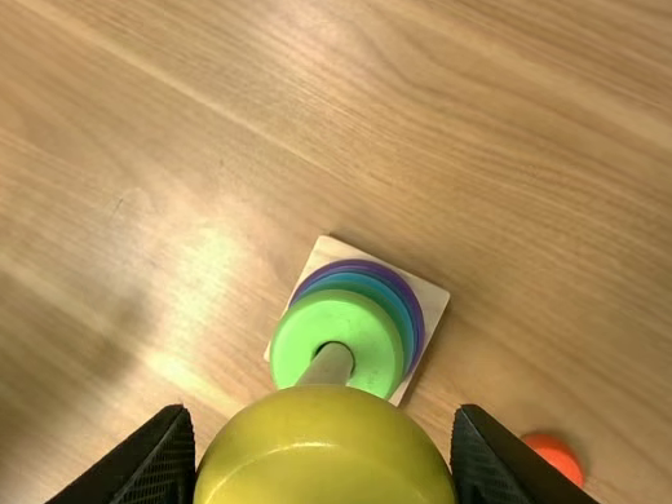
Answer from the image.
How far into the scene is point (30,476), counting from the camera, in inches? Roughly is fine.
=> 13 in
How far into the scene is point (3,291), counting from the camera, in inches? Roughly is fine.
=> 13 in
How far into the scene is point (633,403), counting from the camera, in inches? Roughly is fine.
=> 12 in
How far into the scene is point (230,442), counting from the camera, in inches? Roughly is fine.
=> 3 in
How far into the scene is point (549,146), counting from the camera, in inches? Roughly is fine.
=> 12 in
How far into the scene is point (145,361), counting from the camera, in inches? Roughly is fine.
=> 13 in
